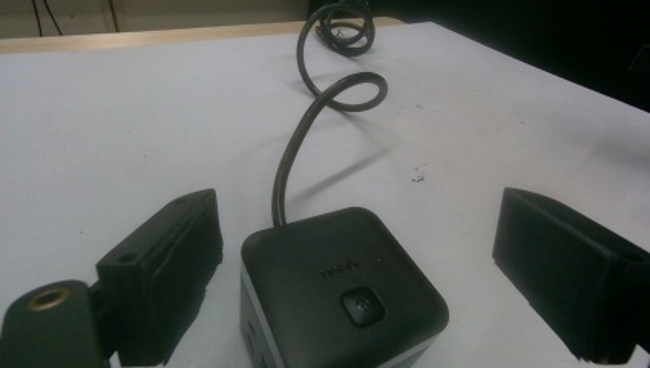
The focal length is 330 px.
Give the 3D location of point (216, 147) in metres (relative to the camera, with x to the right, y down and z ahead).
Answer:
(-0.082, -0.028, 0.251)

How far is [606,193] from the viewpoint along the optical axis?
11.63 inches

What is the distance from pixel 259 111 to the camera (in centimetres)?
29.9

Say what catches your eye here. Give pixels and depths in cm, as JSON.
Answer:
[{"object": "black power cube", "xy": [342, 289], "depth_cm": 11.2}]

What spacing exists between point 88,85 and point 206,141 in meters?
0.130

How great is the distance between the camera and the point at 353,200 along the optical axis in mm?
233

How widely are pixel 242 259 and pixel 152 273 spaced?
0.058 metres

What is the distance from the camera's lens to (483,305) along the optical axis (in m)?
0.186

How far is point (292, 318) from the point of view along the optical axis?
0.102 meters

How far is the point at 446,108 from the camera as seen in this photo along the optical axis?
37.1cm

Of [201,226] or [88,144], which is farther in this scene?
[88,144]

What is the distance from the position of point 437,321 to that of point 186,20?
5.225ft

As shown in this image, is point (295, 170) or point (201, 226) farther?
point (295, 170)

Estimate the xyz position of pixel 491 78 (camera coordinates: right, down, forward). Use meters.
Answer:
(0.232, -0.147, 0.463)

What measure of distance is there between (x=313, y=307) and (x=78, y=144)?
0.219 meters

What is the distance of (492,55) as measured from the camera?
1.774 ft

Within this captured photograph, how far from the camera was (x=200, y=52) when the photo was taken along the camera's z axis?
37.0 cm

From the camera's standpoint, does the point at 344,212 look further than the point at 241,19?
No
